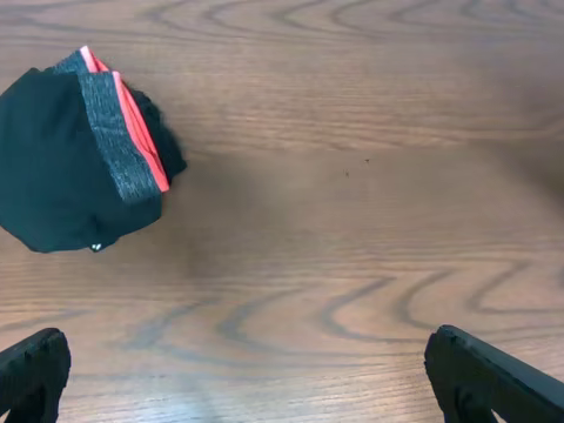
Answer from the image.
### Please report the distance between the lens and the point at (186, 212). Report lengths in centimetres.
47 centimetres.

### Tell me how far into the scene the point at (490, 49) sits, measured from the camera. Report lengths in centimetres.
66 centimetres.

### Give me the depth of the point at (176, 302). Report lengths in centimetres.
43 centimetres.

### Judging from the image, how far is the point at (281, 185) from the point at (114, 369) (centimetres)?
29 centimetres.

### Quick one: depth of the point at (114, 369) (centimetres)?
39 centimetres.

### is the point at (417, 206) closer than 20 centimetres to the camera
No.

